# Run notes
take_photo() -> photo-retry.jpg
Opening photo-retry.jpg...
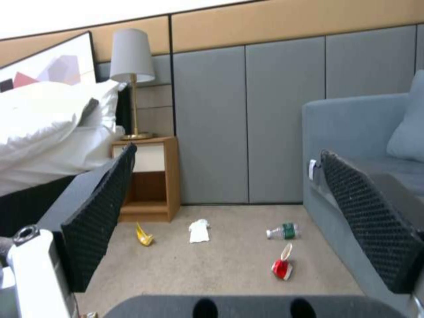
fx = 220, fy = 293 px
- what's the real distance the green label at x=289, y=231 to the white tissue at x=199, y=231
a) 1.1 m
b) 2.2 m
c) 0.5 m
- c
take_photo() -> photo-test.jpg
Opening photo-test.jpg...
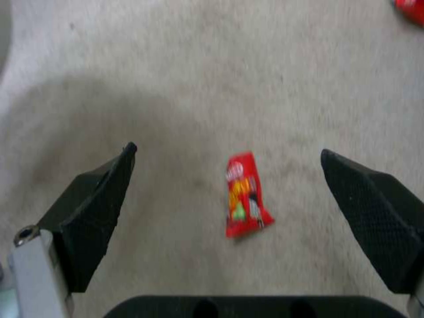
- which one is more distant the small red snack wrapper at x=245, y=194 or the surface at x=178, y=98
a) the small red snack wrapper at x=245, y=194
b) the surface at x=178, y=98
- b
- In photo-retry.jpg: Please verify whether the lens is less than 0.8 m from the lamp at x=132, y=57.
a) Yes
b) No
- b
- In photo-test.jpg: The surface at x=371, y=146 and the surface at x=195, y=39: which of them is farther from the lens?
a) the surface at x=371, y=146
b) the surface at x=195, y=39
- b
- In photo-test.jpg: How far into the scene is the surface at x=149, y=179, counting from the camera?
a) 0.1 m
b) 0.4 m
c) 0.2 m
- c
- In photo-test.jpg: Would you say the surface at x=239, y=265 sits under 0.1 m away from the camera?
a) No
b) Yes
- a
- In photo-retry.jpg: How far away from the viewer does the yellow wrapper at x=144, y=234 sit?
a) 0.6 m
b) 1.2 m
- b
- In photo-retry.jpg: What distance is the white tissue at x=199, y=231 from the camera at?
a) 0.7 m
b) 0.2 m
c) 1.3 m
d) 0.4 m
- c
